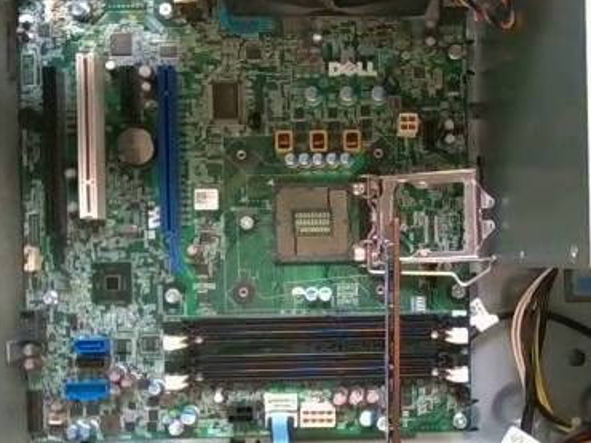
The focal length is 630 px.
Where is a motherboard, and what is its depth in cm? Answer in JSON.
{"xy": [218, 160], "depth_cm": 34.6}
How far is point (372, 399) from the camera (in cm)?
34.0
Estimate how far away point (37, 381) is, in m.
0.345
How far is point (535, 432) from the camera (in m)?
0.359
